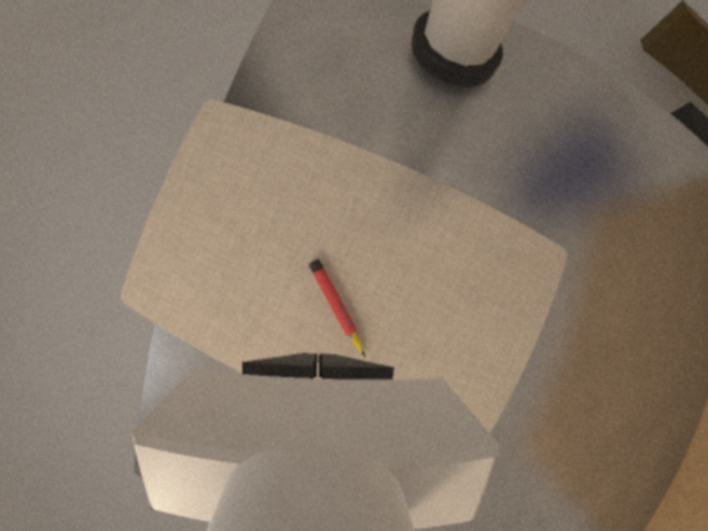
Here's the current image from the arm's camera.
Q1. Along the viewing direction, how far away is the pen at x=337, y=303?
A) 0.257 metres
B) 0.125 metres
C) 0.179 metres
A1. A

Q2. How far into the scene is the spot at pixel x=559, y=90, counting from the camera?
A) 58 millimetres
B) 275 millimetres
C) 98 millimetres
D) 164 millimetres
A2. B

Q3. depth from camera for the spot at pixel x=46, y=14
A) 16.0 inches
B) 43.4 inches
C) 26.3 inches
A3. B

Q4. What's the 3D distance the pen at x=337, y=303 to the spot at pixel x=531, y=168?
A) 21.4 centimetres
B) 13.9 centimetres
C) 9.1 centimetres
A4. A

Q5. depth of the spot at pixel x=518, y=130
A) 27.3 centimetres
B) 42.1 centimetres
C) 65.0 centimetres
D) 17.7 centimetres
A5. A

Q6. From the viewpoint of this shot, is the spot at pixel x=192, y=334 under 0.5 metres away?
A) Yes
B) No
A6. A

